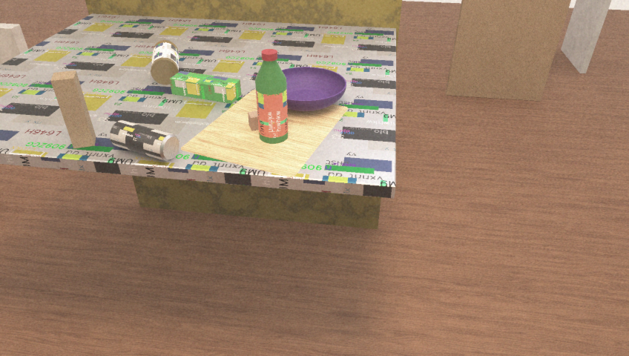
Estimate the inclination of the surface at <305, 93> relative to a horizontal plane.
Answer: 0 deg
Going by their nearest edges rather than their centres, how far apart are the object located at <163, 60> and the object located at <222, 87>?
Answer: 1.8 centimetres
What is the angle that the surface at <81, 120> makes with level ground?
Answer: 90 deg
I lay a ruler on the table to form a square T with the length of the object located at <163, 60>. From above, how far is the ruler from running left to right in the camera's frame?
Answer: 13 deg
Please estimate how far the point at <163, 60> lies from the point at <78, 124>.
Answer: 31.7 centimetres
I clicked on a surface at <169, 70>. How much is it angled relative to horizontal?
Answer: 90 deg
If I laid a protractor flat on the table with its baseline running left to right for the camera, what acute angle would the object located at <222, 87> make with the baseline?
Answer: 18 deg
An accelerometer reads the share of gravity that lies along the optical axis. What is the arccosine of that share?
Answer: 55 deg
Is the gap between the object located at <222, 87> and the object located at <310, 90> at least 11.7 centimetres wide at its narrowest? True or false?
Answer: False
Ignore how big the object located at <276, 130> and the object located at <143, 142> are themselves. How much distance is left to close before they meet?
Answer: 16.1 centimetres
